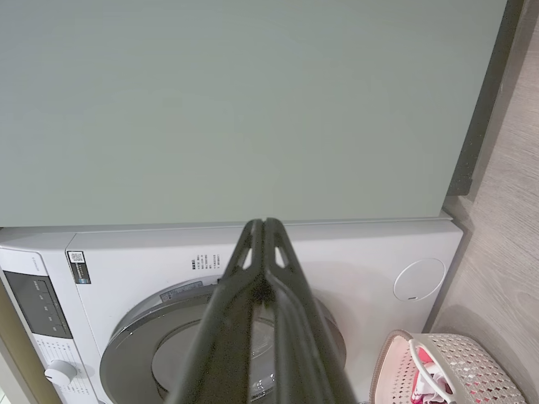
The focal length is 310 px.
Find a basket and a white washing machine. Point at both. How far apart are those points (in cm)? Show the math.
Basket: at (479, 383), depth ≈ 49.2 cm
White washing machine: at (110, 286), depth ≈ 53.1 cm
Gap in the image plane ≈ 64.2 cm
Depth gap = 53.1 - 49.2 = 3.9 cm
Total distance = sqrt(gap in the image plane^2 + depth gap^2) = sqrt(64.2^2 + 3.9^2) = 64.3 cm
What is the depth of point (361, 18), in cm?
41.2
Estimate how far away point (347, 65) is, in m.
0.436
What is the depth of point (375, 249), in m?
0.576
